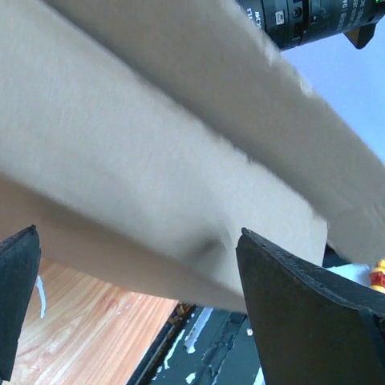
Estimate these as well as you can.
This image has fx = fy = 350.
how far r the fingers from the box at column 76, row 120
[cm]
Approximately 5.6 centimeters.
